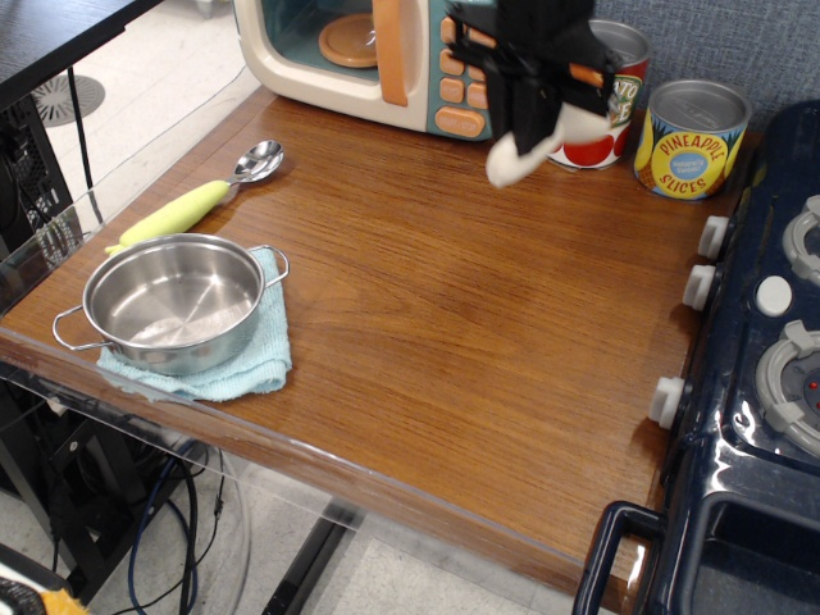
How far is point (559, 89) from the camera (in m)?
0.381
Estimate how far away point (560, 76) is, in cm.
37.9
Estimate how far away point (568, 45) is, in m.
0.374
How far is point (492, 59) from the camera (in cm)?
39.9
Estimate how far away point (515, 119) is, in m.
0.425
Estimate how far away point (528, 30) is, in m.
0.368
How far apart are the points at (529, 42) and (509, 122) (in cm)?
5.5
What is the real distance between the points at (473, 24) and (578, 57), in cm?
6.1
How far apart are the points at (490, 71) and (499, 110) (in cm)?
2.3
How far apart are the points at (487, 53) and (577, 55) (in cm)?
6.0
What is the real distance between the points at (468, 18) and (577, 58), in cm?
6.8
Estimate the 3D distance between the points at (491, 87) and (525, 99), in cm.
2.7
